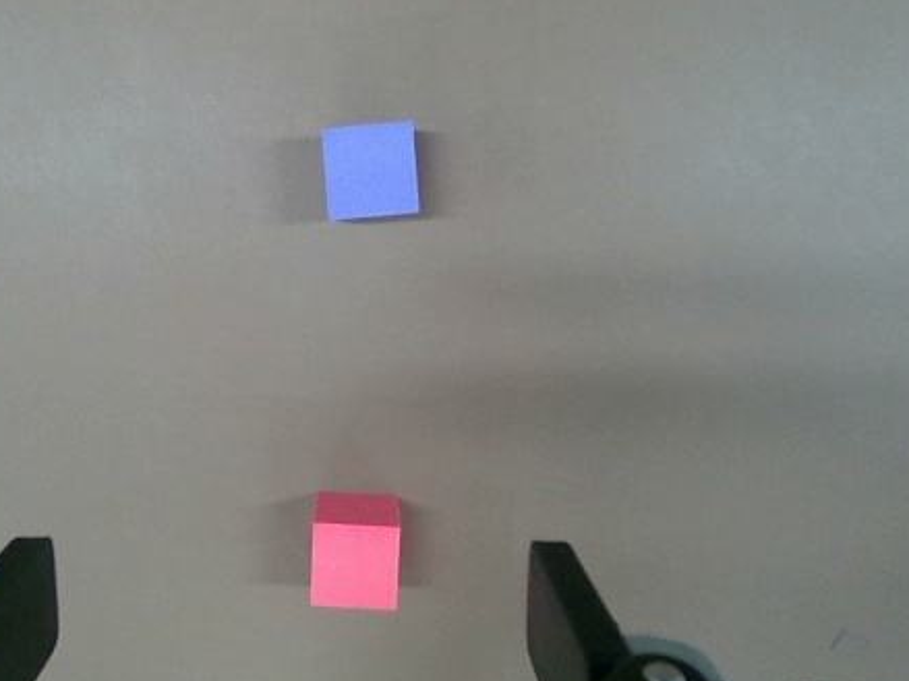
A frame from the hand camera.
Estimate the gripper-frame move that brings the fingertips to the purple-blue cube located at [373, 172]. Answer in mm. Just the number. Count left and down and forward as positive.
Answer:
(-31, -103, 376)
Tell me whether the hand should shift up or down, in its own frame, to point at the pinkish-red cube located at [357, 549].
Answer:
down
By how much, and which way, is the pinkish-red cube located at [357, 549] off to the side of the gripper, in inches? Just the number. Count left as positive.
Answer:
-0.8
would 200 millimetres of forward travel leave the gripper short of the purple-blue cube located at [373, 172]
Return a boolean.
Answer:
True
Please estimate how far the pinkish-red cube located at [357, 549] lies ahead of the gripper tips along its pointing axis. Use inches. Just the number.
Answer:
15.0
